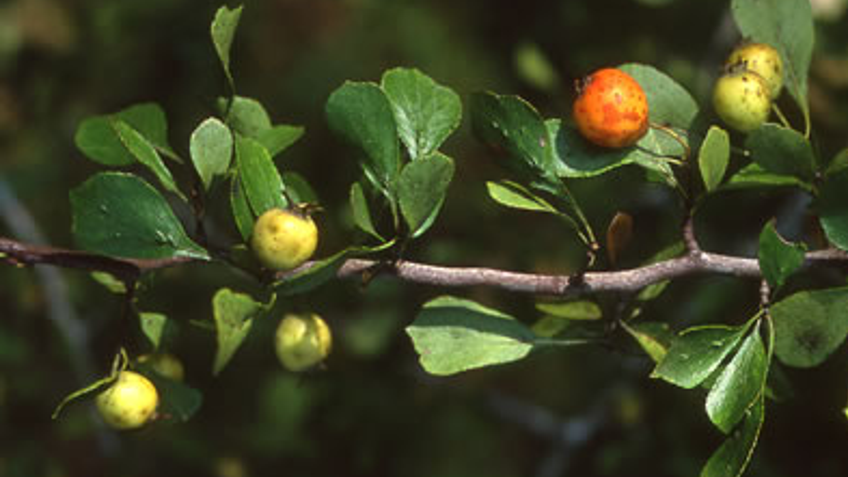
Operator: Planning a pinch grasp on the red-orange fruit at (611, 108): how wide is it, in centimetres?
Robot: 1.3 cm
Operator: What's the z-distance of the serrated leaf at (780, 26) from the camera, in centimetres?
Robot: 26.0 cm
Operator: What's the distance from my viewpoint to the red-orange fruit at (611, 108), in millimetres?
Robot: 240 mm
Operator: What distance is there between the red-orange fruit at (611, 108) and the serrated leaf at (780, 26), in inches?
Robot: 1.6 in
